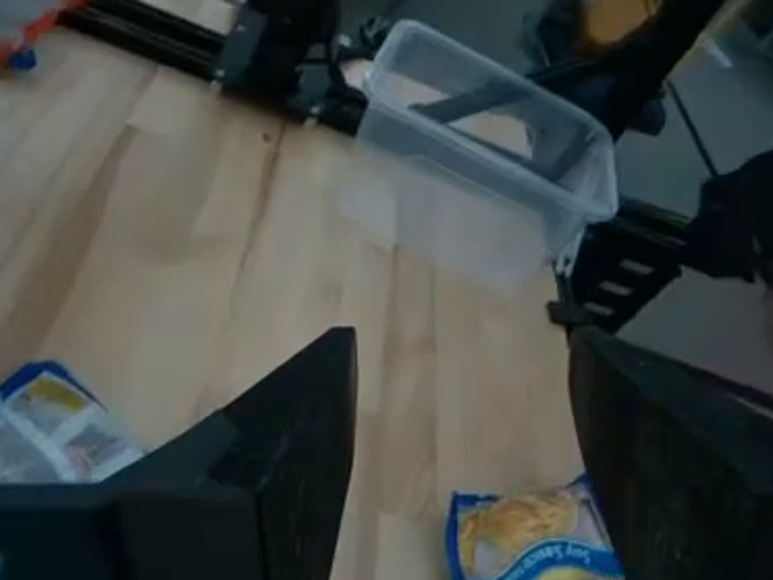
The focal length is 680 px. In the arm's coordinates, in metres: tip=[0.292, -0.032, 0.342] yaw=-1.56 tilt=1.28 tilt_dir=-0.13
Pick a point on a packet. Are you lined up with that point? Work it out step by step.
Packet: pixel (535, 564)
Where the gripper would land, going straight down: below the image
Gap right in the image: about 0.225 m
Gap up in the image: about 0.155 m
Image right, in the arm's axes = (cos(yaw), sin(yaw)) = (cos(-1.56), sin(-1.56)) = (0.011, -1.000)
Image up, in the arm's axes = (-sin(yaw), cos(yaw)) = (1.000, 0.011)
Move = gap right * image right + gap up * image up = 0.225 * (0.011, -1.000) + 0.155 * (1.000, 0.011) = (0.157, -0.223) m
New position = tip + move = (0.292, -0.032) + (0.157, -0.223) = (0.449, -0.255) m
Length of the move = sqrt(0.157^2 + (-0.223)^2) = 0.273 m
Lined up (within 0.02 m)? 0.273 >= 0.02, so no
